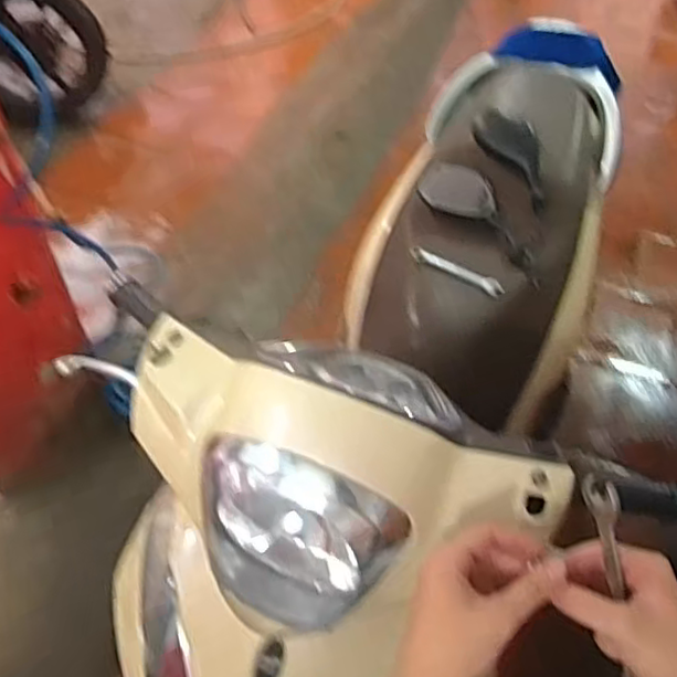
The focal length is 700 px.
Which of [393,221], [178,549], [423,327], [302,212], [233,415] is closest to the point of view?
[233,415]

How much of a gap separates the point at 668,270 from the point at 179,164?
6.023 feet

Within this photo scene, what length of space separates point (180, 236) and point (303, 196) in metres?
0.392

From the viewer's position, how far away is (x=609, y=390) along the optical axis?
1.855 metres

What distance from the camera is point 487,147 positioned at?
1202mm

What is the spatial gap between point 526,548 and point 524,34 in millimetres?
1235

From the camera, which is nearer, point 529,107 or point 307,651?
point 307,651

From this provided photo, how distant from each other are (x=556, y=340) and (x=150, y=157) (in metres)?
1.969

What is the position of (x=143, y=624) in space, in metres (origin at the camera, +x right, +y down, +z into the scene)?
(-0.197, 0.290, 0.800)

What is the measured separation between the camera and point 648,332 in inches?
78.86

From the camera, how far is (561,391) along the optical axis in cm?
125.6

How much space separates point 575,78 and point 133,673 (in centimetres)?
122.8

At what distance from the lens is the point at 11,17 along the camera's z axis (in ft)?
7.868

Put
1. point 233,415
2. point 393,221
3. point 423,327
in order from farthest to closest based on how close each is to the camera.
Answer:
point 393,221 > point 423,327 > point 233,415

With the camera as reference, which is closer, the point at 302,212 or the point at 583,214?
the point at 583,214

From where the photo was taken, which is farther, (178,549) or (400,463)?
(178,549)

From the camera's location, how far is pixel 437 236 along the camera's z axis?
1.165 m

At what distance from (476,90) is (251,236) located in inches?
38.16

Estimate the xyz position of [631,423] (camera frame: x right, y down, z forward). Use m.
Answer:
(0.764, 0.220, 1.794)

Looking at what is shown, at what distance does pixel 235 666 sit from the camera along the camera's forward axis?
720mm

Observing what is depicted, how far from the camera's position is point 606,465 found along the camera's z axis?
70.33 inches

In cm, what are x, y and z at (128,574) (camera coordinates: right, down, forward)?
(-21.8, 24.6, 81.8)

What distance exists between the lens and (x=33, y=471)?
1.543m
